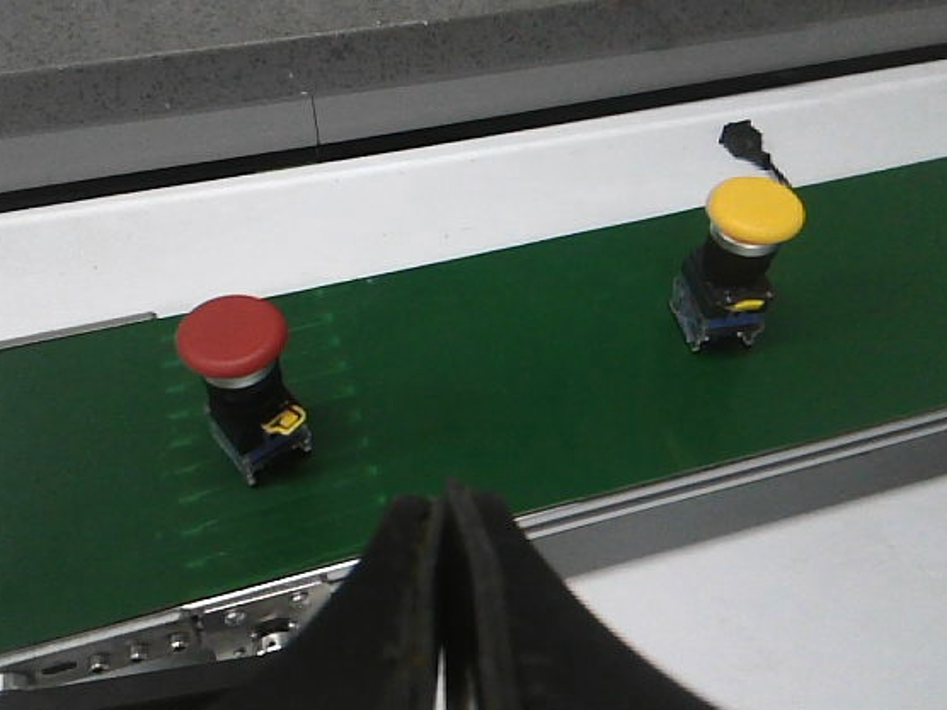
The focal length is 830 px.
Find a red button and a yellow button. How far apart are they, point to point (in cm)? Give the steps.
Red button: at (230, 336), depth ≈ 29.5 cm
Yellow button: at (753, 208), depth ≈ 33.0 cm
Offset across the image ≈ 20.4 cm
Depth offset = 33.0 - 29.5 = 3.5 cm
Distance = sqrt(offset across the image^2 + depth offset^2) = sqrt(20.4^2 + 3.5^2) = 20.7 cm
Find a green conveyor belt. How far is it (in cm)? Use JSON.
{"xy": [530, 373], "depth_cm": 37.6}
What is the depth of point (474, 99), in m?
0.58
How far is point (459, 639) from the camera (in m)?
0.10
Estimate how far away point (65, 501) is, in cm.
33.6
